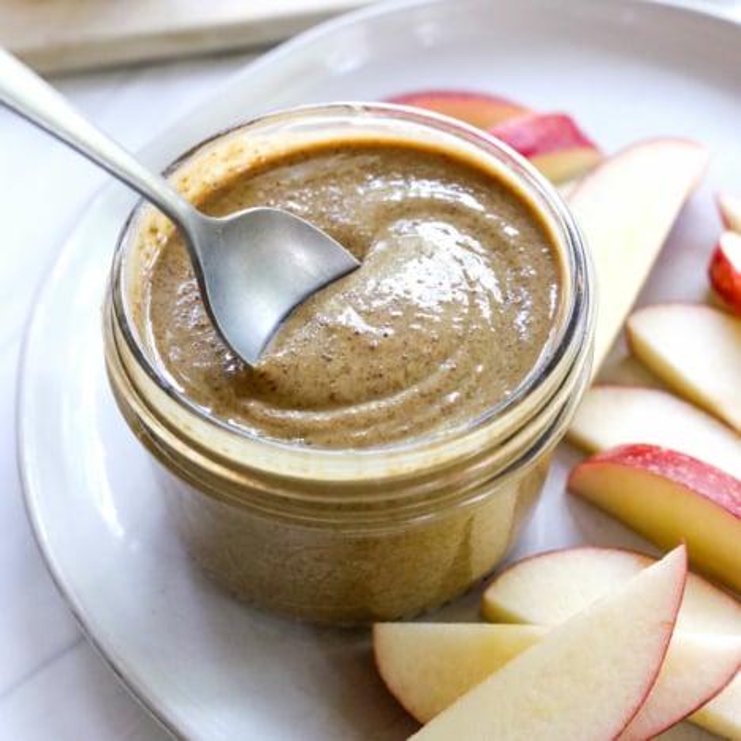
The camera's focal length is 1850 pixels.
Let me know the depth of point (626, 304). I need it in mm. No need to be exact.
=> Approximately 332 millimeters.
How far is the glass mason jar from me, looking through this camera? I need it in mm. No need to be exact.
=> Approximately 263 millimeters.
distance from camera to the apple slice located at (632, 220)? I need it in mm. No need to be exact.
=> Approximately 344 millimeters.
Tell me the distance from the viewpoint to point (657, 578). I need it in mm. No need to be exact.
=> Approximately 274 millimeters.
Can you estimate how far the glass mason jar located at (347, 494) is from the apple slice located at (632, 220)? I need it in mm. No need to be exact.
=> Approximately 106 millimeters.
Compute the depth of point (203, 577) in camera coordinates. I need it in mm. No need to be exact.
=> Approximately 301 millimeters.
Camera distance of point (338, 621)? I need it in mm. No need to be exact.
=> Approximately 294 millimeters.
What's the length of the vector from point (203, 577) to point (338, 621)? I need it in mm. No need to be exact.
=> Approximately 24 millimeters.
